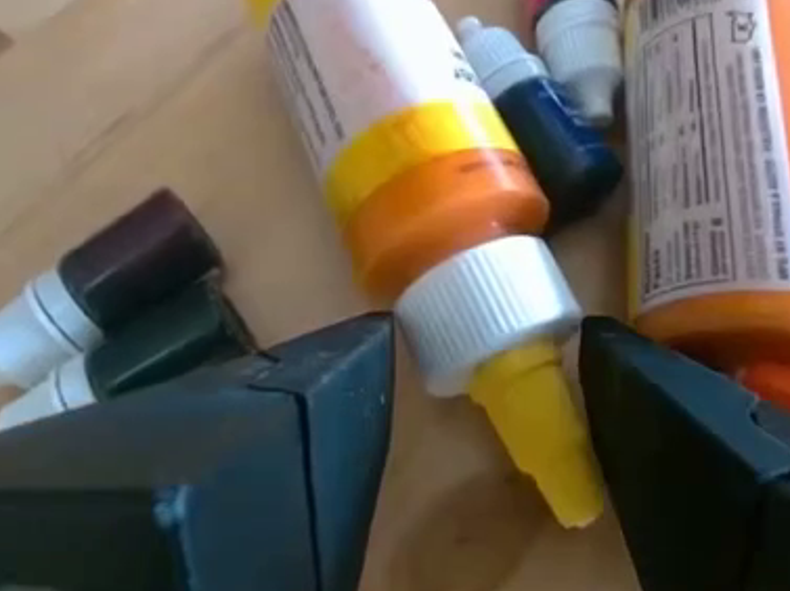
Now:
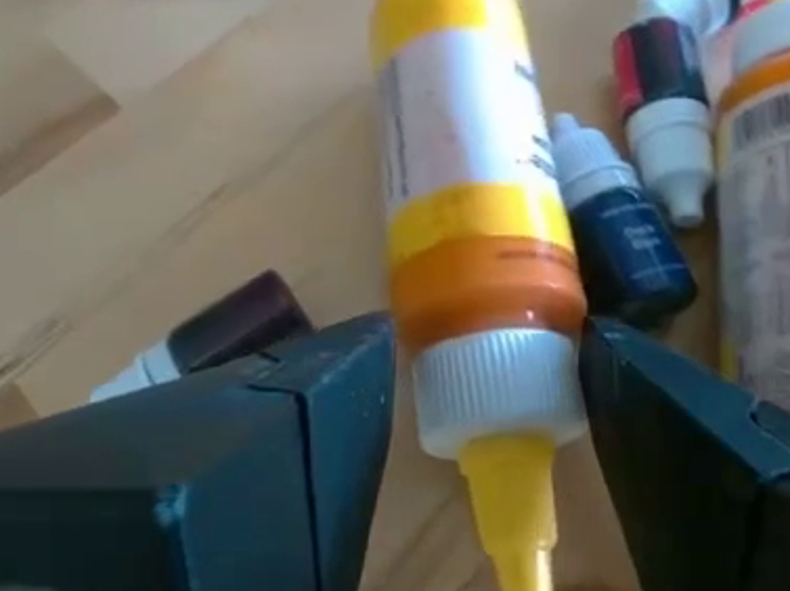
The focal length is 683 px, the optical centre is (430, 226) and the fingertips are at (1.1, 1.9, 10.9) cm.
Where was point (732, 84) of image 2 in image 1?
out of view
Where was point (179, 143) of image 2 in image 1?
[76, 74]
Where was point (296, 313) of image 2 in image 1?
[194, 228]
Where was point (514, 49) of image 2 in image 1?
out of view
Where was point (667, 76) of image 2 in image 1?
out of view
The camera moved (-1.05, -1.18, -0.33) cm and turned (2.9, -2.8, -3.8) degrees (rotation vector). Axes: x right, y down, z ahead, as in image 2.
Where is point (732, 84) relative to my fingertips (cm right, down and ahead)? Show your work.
Match in image 1: out of view, so can't triangulate
Depth ≈ 13.7 cm
Right of the camera = (x - centre x) · depth / focal length = (732 - 430) · 13.7 / 683 = 6.1 cm
Down from the camera = (y - centre y) · depth / focal length = (84 - 226) · 13.7 / 683 = -2.8 cm
Offset = (right, down, depth) - fingertips = (6.1, -2.8, 13.7) - (1.1, 1.9, 10.9) = (5.0, -4.7, 2.8) cm
Is that point where the fingertips would close? no
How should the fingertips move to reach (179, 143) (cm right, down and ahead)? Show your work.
Match in image 1: (76, 74)
Lens distortion: small
Corrected for the turn = (76, 74) rotated by (-2.9, 2.8, 3.8) degrees = (130, 92)
Shift in y = 92 - 143 = -51 px
Pixels from centre = 92 - 226 = -134 px
Depth = (focal length · move down - pixels from centre · move ahead) / shift = (683 · (-1.18) - (-134) · (-0.33)) / (-51) = (-805.94 - 44.22) / (-51) = -850.16 / (-51) = 16.7 cm
Right of the camera = (x - centre x) · depth / focal length = (179 - 430) · 16.7 / 683 = -6.1 cm
Down from the camera = (y - centre y) · depth / focal length = (143 - 226) · 16.7 / 683 = -2.0 cm
Offset = (right, down, depth) - fingertips = (-6.1, -2.0, 16.7) - (1.1, 1.9, 10.9) = (-7.2, -3.9, 5.8) cm
Is that point where the fingertips would close? no
